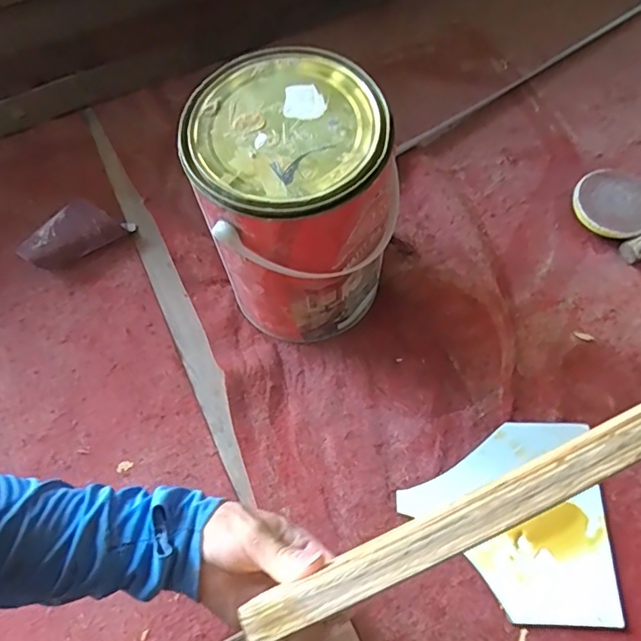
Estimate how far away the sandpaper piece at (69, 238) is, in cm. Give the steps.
Endpoints: (16, 252), (136, 226)
True span: about 15.2 cm
Span in pixels = sqrt((136 - 16)^2 + (252 - 226)^2) = 123 px
Focal length: about 530 px
Distance from the camera = focal length * true span / span in pixels = 530 * 15.2 / 123 = 65.5 cm
